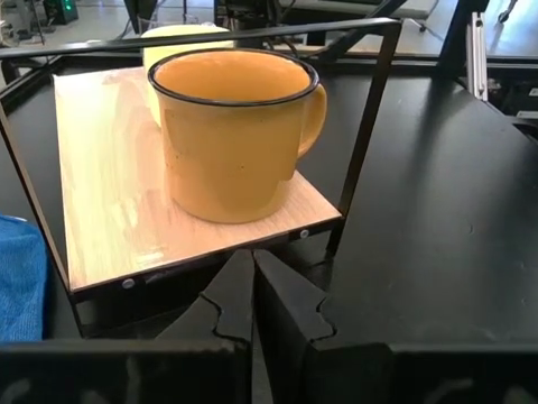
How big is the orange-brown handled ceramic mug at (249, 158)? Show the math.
True size ≈ 13.5 cm
Endpoints: (230, 50), (260, 218)
Size in pixels = √((260 − 230)² + (218 − 50)²) = 171 px
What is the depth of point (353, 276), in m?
0.285
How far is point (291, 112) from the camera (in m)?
0.223
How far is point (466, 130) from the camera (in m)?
0.489
